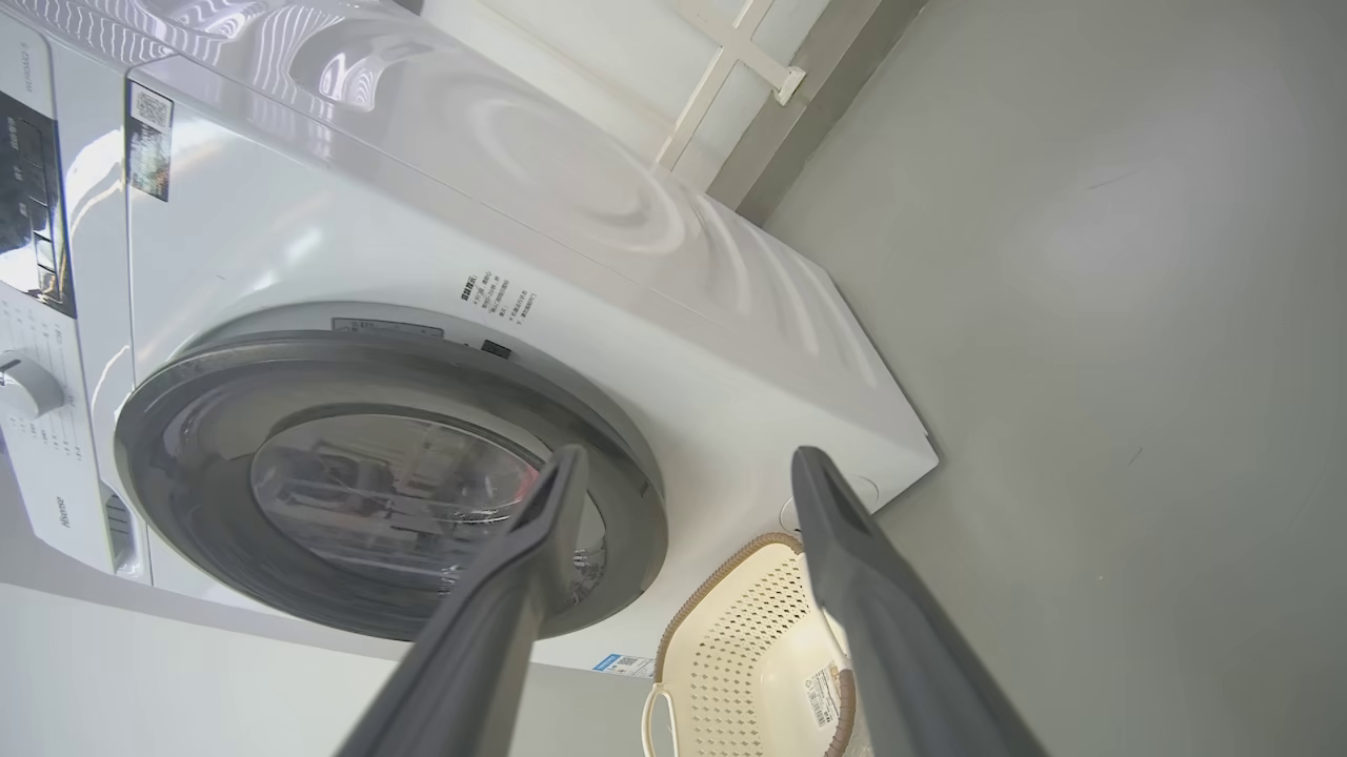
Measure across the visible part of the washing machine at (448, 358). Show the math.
Real size ≈ 70.1 cm
Edge pixels: (405, 640), (494, 64)
Size in pixels = √((494 - 405)² + (640 - 64)²) = 583 px
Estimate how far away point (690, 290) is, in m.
0.483
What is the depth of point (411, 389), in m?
0.383
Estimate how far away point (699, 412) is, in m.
0.467
